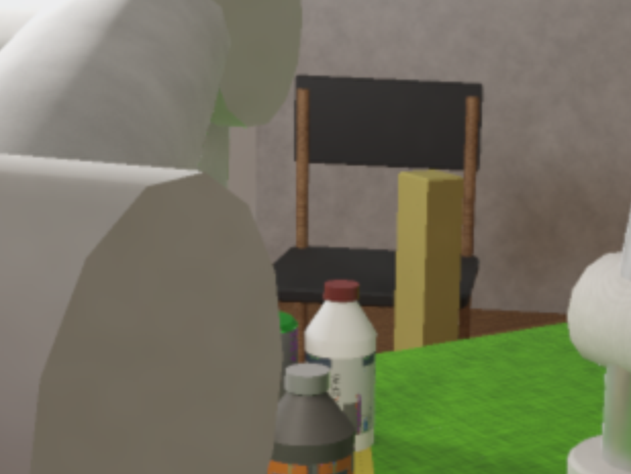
[request] I'm trying to figure out if the spot at (282, 48) or the bottle at (346, 356) is closer to the camera. Which?
[reply] The spot at (282, 48)
[request] Which one is closer up, the spot at (305, 90) or the spot at (258, 350)?
[reply] The spot at (258, 350)
[request] Which lies at the greater depth: the spot at (340, 305) or the spot at (41, 415)?
[reply] The spot at (340, 305)
[request] Does the camera see the spot at (190, 174) at a greater distance than the spot at (286, 472)? Return a boolean.
[reply] False
[request] Next, the distance between the spot at (190, 174) and the spot at (258, 350). In millimetres, please.
[reply] 52 mm
